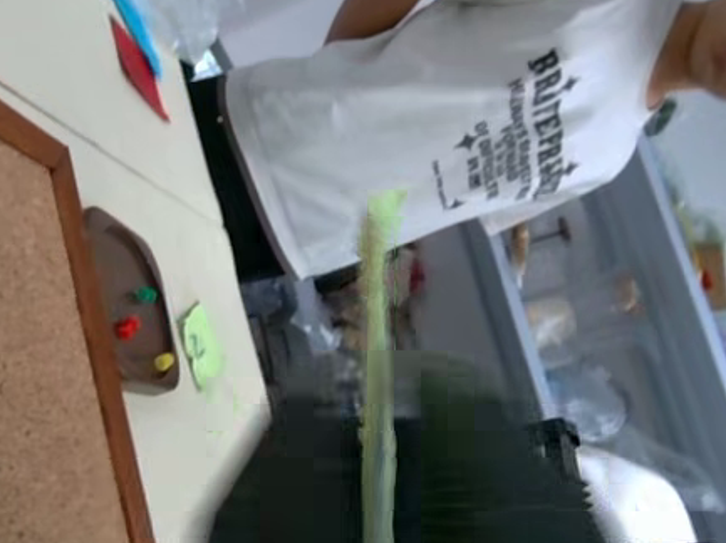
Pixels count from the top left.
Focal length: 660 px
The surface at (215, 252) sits 56.5 cm from the camera.
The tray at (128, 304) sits 32.7 cm from the camera.
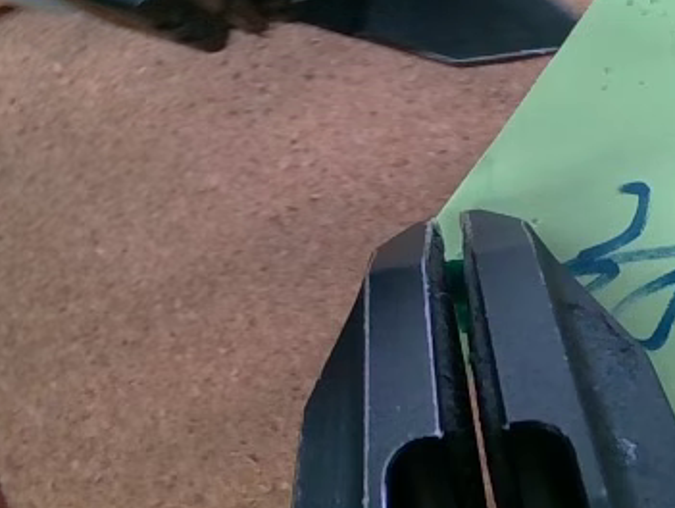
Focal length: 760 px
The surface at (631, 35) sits 11.8 cm from the camera.
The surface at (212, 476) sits 19.4 cm from the camera.
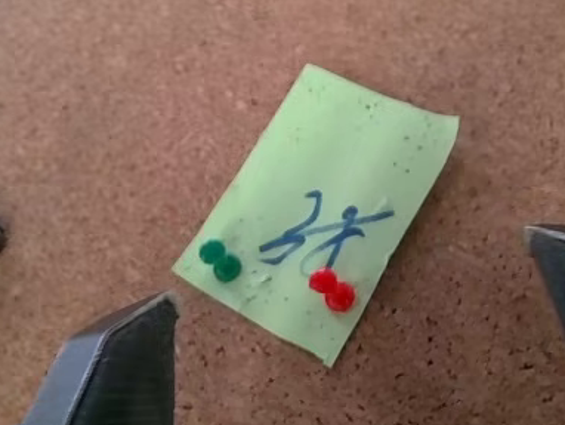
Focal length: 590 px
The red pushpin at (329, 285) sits 13.8 cm from the camera.
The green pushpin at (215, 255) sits 15.7 cm from the camera.
